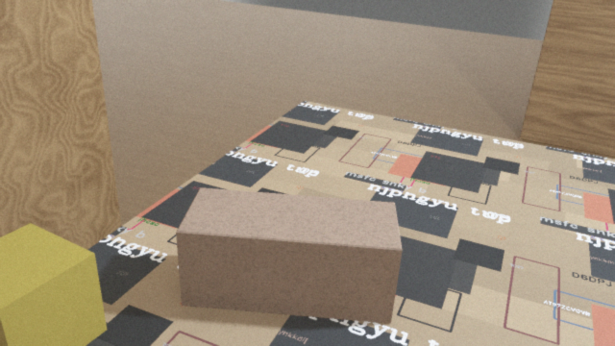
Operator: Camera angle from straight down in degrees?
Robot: 63
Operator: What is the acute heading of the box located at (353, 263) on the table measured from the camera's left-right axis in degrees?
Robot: 4
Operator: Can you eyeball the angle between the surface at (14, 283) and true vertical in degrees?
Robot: 90
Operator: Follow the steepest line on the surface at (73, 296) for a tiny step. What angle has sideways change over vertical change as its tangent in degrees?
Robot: 0
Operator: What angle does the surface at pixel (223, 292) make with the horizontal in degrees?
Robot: 90
